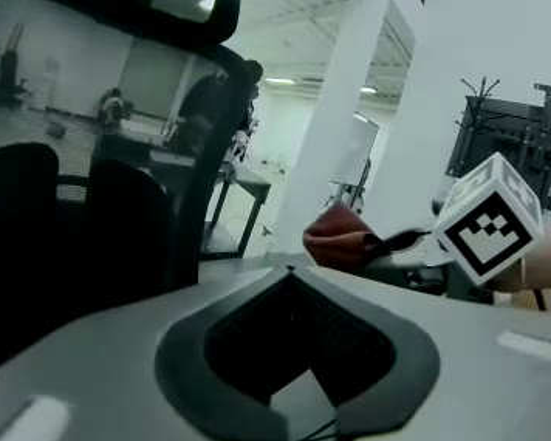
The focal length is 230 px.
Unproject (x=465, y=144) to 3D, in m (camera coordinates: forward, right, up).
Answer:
(1.289, 1.336, 0.456)

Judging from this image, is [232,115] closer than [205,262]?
Yes

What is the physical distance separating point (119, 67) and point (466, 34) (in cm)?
274.1

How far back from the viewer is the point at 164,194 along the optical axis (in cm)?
36.6

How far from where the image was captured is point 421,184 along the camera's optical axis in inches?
74.46

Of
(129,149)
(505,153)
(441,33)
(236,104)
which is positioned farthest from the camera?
(441,33)

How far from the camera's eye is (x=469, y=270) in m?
0.155

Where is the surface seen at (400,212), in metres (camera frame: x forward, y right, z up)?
(2.067, 1.170, 0.029)

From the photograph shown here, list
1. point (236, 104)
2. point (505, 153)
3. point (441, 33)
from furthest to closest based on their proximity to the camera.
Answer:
1. point (441, 33)
2. point (505, 153)
3. point (236, 104)

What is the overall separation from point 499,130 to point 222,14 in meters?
1.869

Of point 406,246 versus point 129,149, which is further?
point 129,149

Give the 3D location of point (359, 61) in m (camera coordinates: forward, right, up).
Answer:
(1.385, 0.631, 1.153)

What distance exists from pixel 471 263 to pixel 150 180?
16.11 inches

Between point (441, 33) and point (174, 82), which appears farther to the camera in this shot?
point (441, 33)

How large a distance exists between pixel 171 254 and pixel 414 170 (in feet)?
7.142

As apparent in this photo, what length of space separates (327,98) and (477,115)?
1092 millimetres

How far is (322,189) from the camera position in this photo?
1.762 m

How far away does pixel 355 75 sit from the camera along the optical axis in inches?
56.22

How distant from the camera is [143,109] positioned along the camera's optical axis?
309 millimetres

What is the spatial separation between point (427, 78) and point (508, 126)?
3.270 ft

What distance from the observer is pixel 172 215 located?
38.1cm

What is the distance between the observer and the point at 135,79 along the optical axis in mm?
286

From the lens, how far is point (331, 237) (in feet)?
0.839
